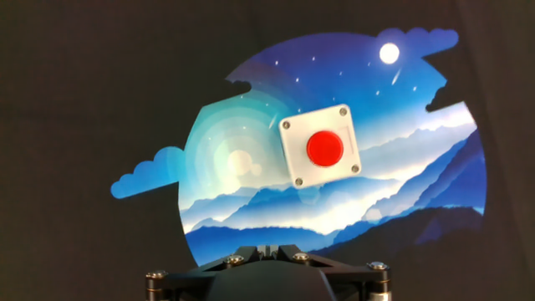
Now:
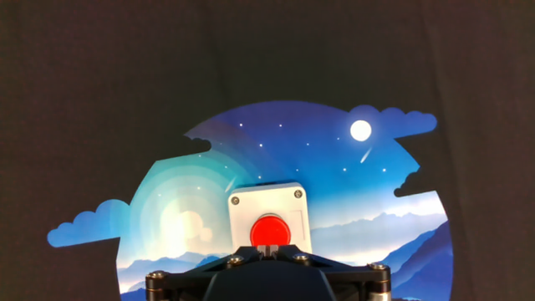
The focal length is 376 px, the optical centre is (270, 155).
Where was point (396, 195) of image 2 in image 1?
[428, 110]
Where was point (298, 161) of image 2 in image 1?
[333, 91]
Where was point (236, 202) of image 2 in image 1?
[287, 127]
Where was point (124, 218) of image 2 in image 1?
[180, 163]
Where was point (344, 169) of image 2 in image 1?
[377, 92]
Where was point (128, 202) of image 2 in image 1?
[182, 148]
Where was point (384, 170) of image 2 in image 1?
[414, 88]
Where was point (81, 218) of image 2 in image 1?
[140, 168]
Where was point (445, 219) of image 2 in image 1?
[475, 127]
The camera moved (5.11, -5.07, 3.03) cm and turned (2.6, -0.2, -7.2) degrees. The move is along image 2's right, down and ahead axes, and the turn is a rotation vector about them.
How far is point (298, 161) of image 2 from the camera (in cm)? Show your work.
Same point in image 1: (333, 91)
Lens distortion: small
Corrected for the turn = (333, 91) rotated by (-2.6, 0.2, 7.2) degrees = (340, 117)
Parallax in y = 117 - 161 = -44 px
Pixels from centre = 117 - 155 = -38 px
Depth = (focal length × move down - pixels from centre × move ahead) / parallax = (376 × (-5.07) - (-38) × 3.03) / (-44) = (-1906.32 - (-115.14)) / (-44) = -1791.18 / (-44) = 40.7 cm
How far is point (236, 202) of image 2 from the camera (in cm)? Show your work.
Same point in image 1: (287, 127)
Lens distortion: small
Corrected for the turn = (287, 127) rotated by (-2.6, 0.2, 7.2) degrees = (291, 146)
Parallax in y = 146 - 202 = -56 px
Pixels from centre = 146 - 155 = -9 px
Depth = (focal length × move down - pixels from centre × move ahead) / parallax = (376 × (-5.07) - (-9) × 3.03) / (-56) = (-1906.32 - (-27.27)) / (-56) = -1879.05 / (-56) = 33.6 cm
